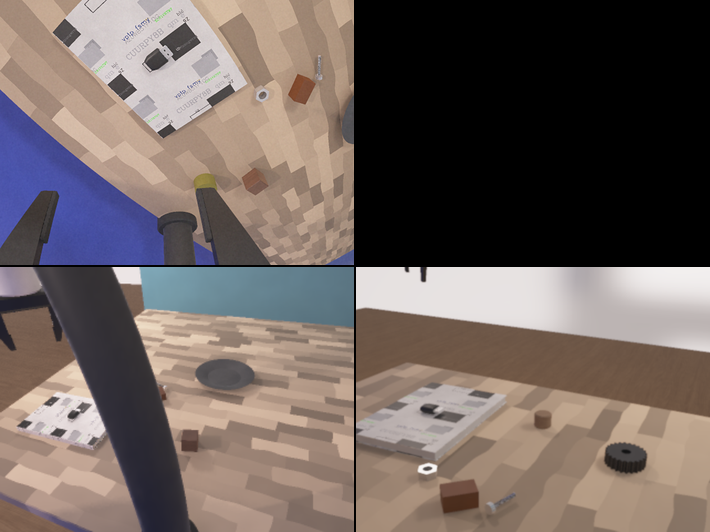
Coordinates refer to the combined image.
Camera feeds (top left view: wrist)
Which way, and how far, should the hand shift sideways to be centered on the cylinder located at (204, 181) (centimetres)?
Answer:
Right by 11 centimetres.
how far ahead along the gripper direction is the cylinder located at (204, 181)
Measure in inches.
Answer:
7 inches.
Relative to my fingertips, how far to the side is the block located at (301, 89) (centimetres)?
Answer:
Right by 23 centimetres.
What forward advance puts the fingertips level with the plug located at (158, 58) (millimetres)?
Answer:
176 millimetres.
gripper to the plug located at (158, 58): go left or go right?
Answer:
Right.
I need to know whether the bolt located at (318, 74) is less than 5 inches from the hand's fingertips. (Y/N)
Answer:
N.
